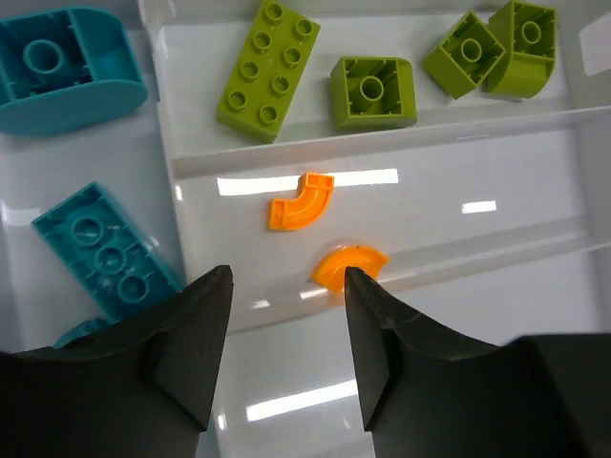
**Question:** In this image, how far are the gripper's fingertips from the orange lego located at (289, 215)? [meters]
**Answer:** around 0.055 meters

